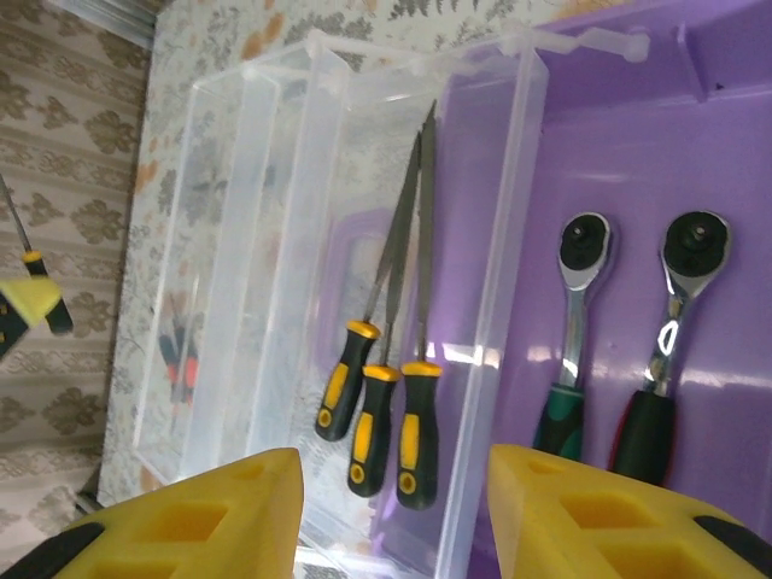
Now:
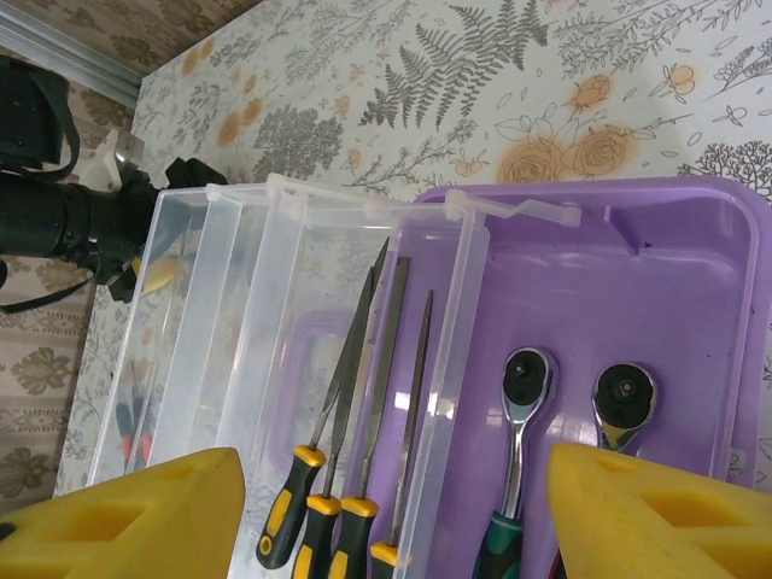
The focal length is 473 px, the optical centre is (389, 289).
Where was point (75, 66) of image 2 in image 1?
[91, 7]
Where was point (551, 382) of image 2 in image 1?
[612, 244]
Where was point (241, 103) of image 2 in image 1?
[262, 20]
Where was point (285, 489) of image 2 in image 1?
[340, 363]
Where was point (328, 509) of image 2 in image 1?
[387, 375]
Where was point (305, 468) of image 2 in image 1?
[360, 340]
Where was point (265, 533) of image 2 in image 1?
[324, 407]
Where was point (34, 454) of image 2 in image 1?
[85, 394]
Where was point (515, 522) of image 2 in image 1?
[576, 390]
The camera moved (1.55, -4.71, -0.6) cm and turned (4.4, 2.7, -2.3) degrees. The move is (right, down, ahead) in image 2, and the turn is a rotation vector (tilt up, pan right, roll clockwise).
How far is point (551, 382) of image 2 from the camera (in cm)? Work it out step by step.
Match in image 1: (612, 244)
Lens distortion: small
With the camera's turn undone = (612, 244) rotated by (-4.4, -2.7, 2.3) degrees = (585, 289)
Disparity in y = 289 - 382 = -93 px
Pixels from centre = 289 - 289 = 0 px
Depth = (focal length * move down - pixels from centre * move ahead) / disparity = (473 * (-4.71) - 0 * (-0.6)) / (-93) = (-2227.83 - 0) / (-93) = -2227.83 / (-93) = 24.0 cm
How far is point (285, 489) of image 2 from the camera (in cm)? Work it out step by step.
Match in image 1: (340, 363)
Lens distortion: small
With the camera's turn undone = (340, 363) rotated by (-4.4, -2.7, 2.3) degrees = (313, 399)
Disparity in y = 399 - 489 = -90 px
Pixels from centre = 399 - 289 = 110 px
Depth = (focal length * move down - pixels from centre * move ahead) / disparity = (473 * (-4.71) - 110 * (-0.6)) / (-90) = (-2227.83 - (-66)) / (-90) = -2161.83 / (-90) = 24.0 cm
